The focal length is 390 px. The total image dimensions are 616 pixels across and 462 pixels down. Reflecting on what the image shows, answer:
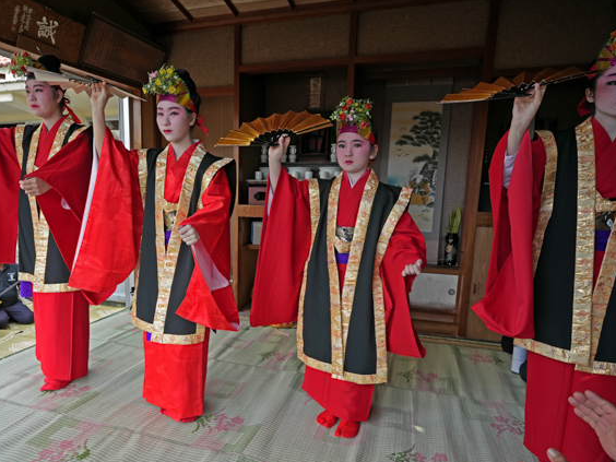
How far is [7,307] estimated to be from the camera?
12.2 feet

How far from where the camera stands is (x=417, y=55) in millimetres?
3754

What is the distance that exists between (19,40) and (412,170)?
374cm

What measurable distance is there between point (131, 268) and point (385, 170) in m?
3.11

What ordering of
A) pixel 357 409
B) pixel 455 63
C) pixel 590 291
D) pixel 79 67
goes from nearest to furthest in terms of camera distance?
pixel 590 291 → pixel 357 409 → pixel 79 67 → pixel 455 63

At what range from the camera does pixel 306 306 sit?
2.28 m

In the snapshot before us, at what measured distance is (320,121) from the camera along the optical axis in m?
2.26

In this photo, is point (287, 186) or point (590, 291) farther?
point (287, 186)

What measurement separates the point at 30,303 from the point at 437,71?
16.0 ft

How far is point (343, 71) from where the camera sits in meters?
4.51

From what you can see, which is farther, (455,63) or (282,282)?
(455,63)

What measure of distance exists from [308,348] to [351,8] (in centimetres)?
326

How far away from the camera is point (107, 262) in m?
2.18

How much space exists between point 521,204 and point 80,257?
2.27 m

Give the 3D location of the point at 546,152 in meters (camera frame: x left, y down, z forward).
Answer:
(-1.08, -0.35, 1.85)

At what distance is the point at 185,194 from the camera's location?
2174 mm

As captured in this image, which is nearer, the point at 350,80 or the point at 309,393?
the point at 309,393

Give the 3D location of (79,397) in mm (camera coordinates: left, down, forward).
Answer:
(1493, 1082, 2381)

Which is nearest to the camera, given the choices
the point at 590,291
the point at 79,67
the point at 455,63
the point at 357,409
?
the point at 590,291

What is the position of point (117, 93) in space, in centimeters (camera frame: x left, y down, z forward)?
(109, -78, 220)

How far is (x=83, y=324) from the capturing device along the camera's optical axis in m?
2.51

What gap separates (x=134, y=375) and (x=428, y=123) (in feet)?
12.4

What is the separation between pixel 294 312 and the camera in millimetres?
2418
